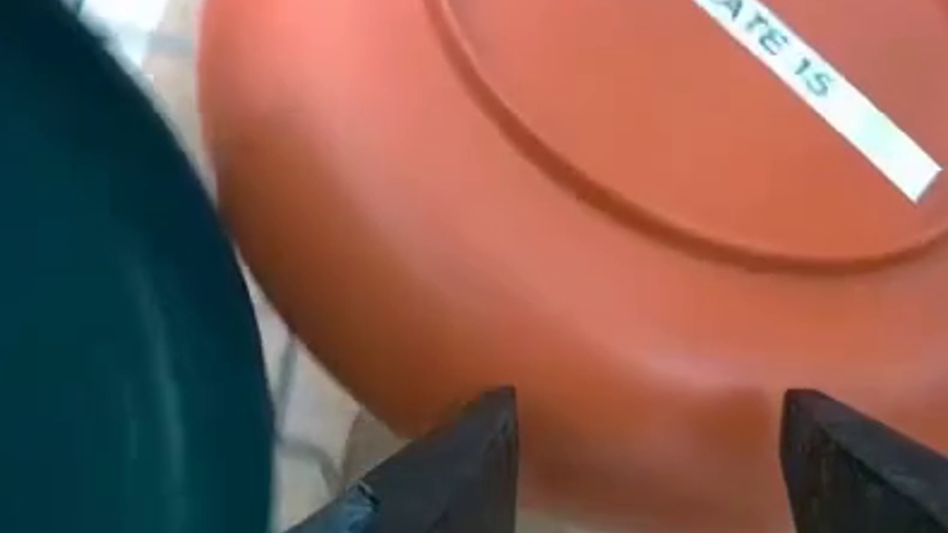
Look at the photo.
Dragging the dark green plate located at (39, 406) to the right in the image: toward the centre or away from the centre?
Toward the centre.
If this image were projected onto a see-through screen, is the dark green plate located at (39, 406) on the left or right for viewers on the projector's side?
Left.
